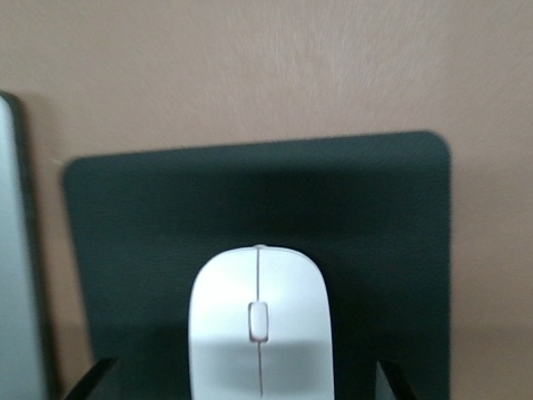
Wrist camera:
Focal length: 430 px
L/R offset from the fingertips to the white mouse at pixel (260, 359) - right 0.4 centimetres
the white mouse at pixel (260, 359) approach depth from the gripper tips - 0.9 centimetres
